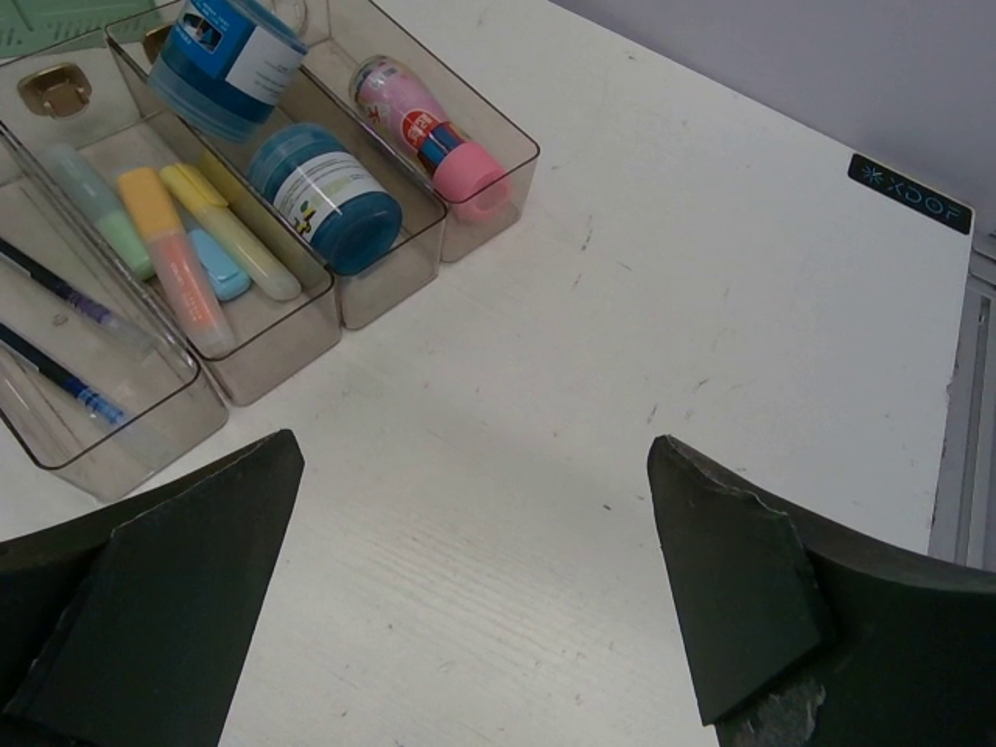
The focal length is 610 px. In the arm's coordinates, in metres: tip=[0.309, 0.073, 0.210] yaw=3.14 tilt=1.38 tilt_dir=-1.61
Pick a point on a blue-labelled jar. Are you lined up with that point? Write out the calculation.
Blue-labelled jar: pixel (302, 170)
Spot straight below the gripper: (428, 586)
Gap right in the image ≈ -0.086 m
Gap up in the image ≈ 0.208 m
Image right, in the arm's axes = (cos(yaw), sin(yaw)) = (cos(3.14), sin(3.14)) = (-1.000, 0.002)
Image up, in the arm's axes = (-sin(yaw), cos(yaw)) = (-0.002, -1.000)
Move = gap right × image right + gap up × image up = -0.086 × (-1.000, 0.002) + 0.208 × (-0.002, -1.000) = (0.086, -0.208) m
New position = tip + move = (0.309, 0.073) + (0.086, -0.208) = (0.395, -0.135) m
Length of the move = √(0.086² + (-0.208)²) = 0.225 m
Lined up (within 0.02 m)? 0.225 ≥ 0.02, so no
